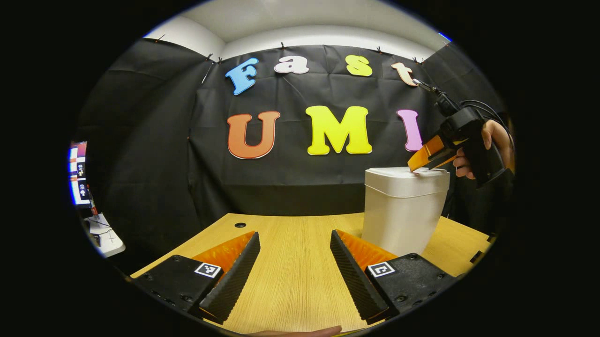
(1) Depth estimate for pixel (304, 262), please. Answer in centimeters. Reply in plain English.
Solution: 33.7 cm from the camera.
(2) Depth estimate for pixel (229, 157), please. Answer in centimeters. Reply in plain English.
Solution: 73.1 cm from the camera.
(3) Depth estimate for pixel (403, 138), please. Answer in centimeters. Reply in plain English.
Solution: 66.9 cm from the camera.
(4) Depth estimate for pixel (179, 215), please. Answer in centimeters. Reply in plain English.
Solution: 55.2 cm from the camera.
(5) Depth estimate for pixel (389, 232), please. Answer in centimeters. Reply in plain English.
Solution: 24.6 cm from the camera.
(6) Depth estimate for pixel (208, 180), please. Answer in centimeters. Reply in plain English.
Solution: 71.3 cm from the camera.
